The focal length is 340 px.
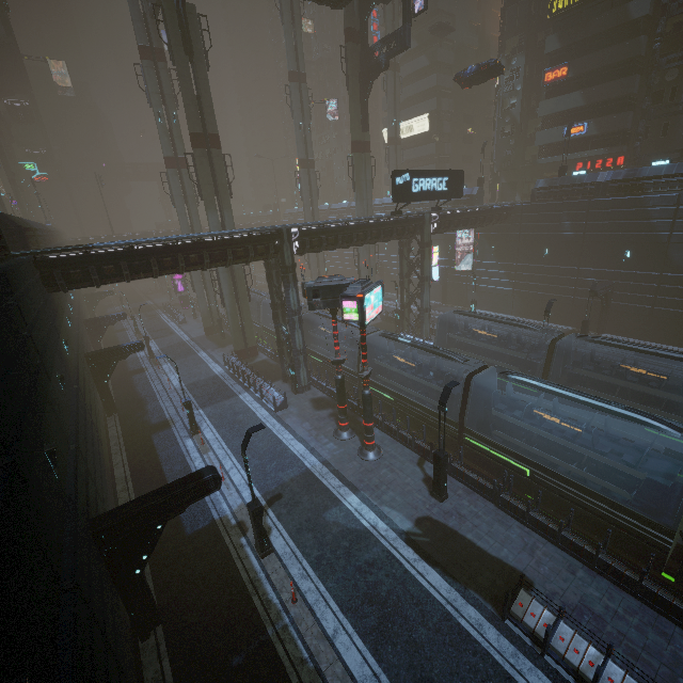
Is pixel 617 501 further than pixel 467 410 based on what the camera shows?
No

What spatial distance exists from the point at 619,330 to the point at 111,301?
78684 millimetres

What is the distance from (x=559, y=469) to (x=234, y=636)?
13899 mm

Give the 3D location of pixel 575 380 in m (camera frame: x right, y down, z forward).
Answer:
(14.53, 2.42, 21.19)

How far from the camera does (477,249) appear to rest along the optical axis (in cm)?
4019

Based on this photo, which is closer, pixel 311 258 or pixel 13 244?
pixel 13 244

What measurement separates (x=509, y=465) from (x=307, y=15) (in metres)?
89.6

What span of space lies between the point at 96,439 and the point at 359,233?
20151 millimetres

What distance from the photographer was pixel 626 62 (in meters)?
33.2

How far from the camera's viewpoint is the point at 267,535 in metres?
13.5

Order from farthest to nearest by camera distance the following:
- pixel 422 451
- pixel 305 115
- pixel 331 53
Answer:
pixel 331 53, pixel 305 115, pixel 422 451

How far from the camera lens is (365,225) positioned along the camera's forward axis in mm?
24938

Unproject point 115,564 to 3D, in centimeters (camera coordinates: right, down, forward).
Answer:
(-664, 655, 1005)

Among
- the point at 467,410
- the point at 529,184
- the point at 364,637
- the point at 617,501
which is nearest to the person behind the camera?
the point at 364,637

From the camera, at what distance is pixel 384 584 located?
12.3 meters

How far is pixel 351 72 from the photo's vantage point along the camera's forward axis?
32156 millimetres

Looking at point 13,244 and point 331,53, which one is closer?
point 13,244

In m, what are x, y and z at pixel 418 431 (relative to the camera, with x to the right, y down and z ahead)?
(4.67, 5.45, 20.62)

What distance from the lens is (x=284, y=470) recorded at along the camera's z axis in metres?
18.3

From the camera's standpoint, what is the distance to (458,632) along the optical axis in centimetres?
1079

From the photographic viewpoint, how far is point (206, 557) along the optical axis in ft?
45.6

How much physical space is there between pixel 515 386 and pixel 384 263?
1397 inches

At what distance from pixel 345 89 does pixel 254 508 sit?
274 ft
